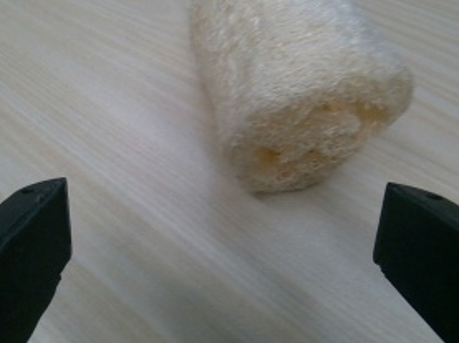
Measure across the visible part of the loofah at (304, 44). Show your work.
Physical size ≈ 5.5 cm
Endpoints: (213, 120), (354, 4)
Size in the image = √((354 − 213)² + (120 − 4)²) = 183 px
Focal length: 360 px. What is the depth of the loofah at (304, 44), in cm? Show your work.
Depth = focal length × physical size / size in the image = 360 × 5.5 / 183 = 10.8 cm
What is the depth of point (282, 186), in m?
0.14
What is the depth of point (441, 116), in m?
0.17
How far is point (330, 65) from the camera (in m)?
0.10
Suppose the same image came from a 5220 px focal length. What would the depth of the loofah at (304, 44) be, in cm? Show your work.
Depth = focal length × physical size / size in the image = 5220 × 5.5 / 183 = 156.9 cm
